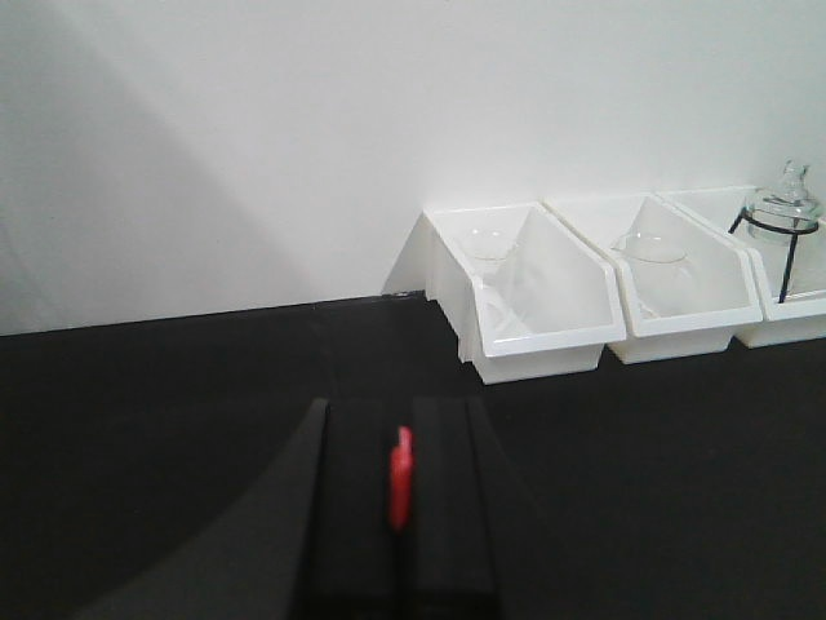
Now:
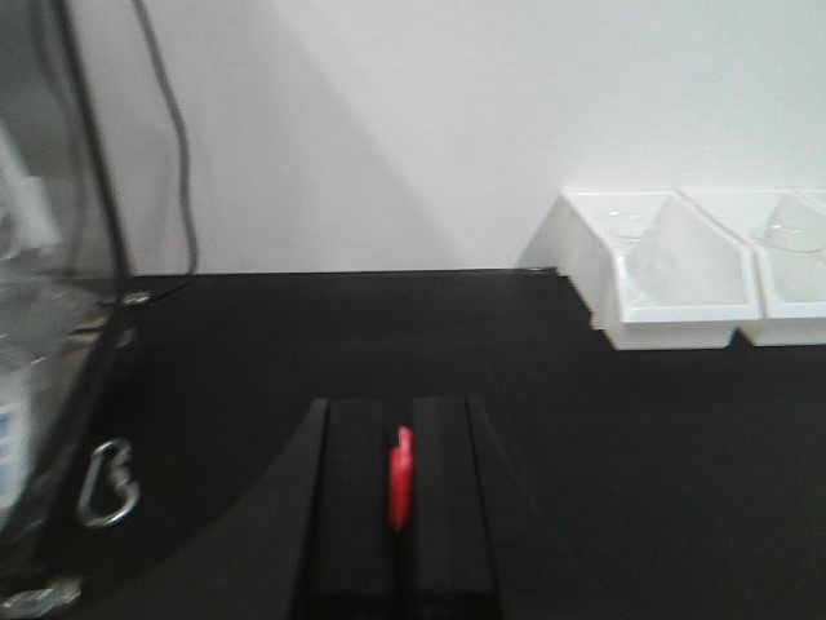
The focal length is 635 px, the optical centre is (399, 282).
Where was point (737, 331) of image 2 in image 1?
[605, 350]
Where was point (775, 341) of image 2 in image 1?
[642, 358]
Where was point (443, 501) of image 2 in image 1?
on the gripper
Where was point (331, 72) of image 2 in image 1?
[138, 91]
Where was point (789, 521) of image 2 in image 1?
[667, 577]
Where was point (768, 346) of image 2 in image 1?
[637, 363]
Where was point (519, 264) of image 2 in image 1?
[384, 290]
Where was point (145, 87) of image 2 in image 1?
out of view
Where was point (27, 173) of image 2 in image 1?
out of view
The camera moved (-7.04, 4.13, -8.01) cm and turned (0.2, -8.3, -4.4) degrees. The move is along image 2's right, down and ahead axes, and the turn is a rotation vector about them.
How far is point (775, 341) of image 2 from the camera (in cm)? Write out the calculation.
Match in image 1: (642, 358)
Lens distortion: small
With the camera's turn undone = (642, 358) rotated by (-0.2, 8.3, 4.4) degrees = (747, 389)
Shift in y = 389 - 341 = 48 px
Pixels from centre = 389 - 282 = 107 px
Depth = (focal length * move down - pixels from centre * move ahead) / shift = (635 * 4.13 - 107 * (-8.01)) / 48 = (2622.55 - (-857.07)) / 48 = 3479.62 / 48 = 72.5 cm
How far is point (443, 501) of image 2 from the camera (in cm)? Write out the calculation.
Match in image 1: it moves with the camera, so can't triangulate
Depth by eye: about 8.6 cm
